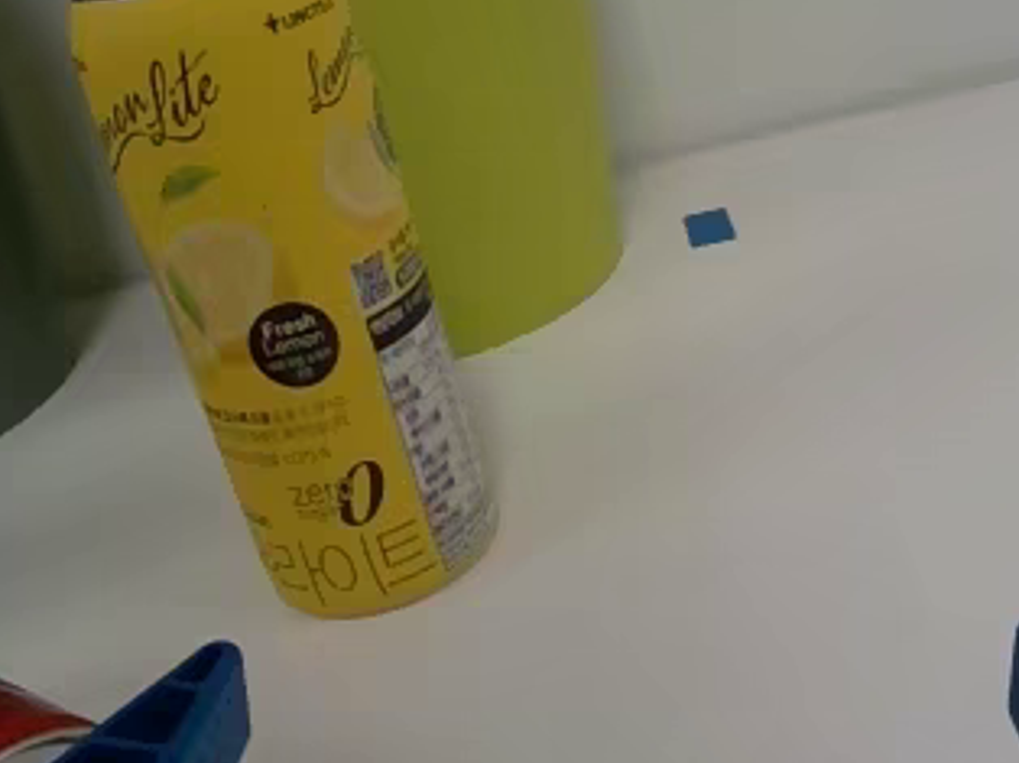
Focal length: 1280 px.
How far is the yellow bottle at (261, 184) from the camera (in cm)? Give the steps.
Physical size ≈ 6.1 cm
Endpoints: (132, 226), (389, 143)
Size in pixels = √((389 - 132)² + (226 - 143)²) = 270 px
Distance from the camera = focal length · physical size / size in pixels = 1280 · 6.1 / 270 = 28.9 cm
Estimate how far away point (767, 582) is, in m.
0.310
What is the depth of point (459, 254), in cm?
44.8
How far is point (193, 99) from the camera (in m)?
0.268
